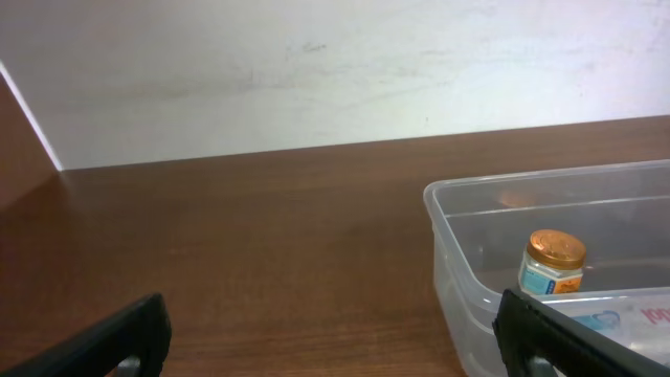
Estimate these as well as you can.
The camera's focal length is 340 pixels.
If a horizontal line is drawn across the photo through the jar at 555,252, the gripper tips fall below it.
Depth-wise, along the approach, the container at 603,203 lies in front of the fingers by 18.5 cm.
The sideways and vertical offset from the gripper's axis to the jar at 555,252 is 17.1 cm right and 8.8 cm down.
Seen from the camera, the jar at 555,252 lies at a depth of 26.2 cm.
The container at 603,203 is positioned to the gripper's right.
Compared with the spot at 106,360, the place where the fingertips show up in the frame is higher.
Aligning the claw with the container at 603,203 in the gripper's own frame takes 23.1 cm right and 6.6 cm down.
